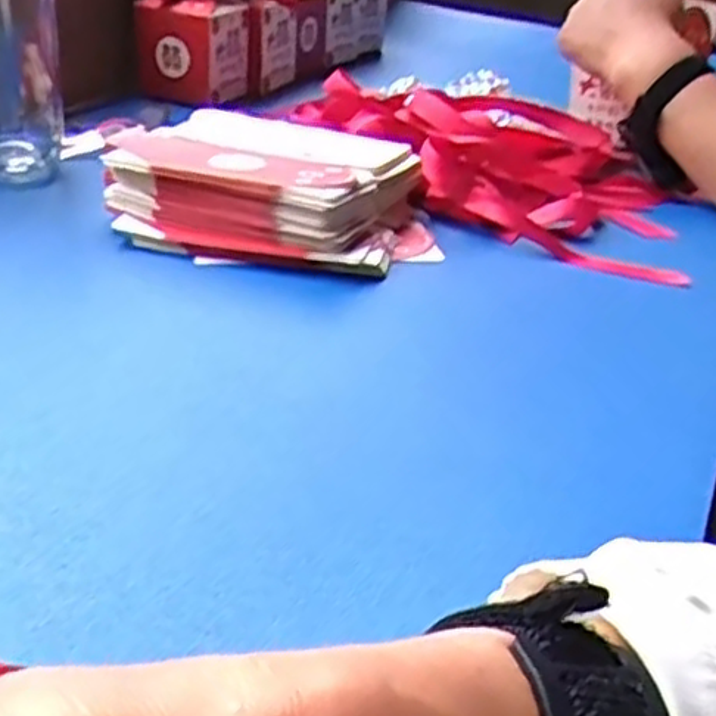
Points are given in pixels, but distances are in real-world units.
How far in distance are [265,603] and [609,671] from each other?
162 mm

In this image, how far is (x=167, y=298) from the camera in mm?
560

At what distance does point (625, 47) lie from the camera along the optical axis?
2.492 ft

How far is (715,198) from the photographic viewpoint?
0.759m

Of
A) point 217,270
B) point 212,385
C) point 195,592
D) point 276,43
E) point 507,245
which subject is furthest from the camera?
point 276,43

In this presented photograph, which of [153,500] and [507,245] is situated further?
[507,245]

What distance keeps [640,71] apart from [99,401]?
0.529 meters

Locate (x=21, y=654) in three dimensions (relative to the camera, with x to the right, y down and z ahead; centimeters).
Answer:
(-10.9, 9.6, 29.6)

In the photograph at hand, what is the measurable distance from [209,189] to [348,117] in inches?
9.53

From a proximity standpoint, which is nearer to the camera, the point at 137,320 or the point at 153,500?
the point at 153,500

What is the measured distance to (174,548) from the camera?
1.148 ft

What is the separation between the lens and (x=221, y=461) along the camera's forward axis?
15.72 inches

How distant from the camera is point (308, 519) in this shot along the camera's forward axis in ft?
1.223

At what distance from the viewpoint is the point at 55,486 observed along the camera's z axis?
1.237 feet

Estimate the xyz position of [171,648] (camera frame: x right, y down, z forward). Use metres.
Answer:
(-0.063, 0.098, 0.309)

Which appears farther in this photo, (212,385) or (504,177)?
(504,177)

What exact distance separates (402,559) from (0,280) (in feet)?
1.176

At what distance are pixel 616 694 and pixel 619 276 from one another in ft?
1.563

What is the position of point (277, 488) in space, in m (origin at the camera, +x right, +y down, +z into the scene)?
(-0.034, 0.055, 0.388)

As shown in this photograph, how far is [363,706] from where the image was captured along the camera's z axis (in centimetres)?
15.1

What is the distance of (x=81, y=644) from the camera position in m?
0.303

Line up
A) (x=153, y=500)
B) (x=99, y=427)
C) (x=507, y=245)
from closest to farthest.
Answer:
(x=153, y=500) < (x=99, y=427) < (x=507, y=245)

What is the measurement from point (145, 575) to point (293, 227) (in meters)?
0.303
